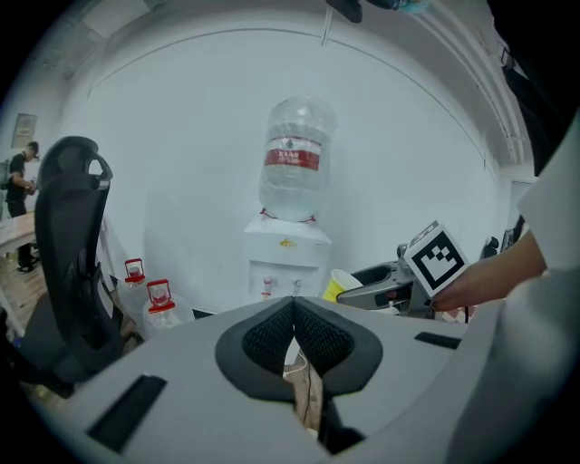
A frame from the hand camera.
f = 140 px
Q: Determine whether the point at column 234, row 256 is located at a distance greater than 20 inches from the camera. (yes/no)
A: Yes
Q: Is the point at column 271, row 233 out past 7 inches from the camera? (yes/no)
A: Yes
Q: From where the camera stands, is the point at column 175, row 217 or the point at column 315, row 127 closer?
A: The point at column 315, row 127 sits closer.
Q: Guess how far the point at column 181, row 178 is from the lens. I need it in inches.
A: Approximately 22.6 inches.
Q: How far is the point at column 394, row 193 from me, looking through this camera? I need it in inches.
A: The point at column 394, row 193 sits about 27.6 inches away.
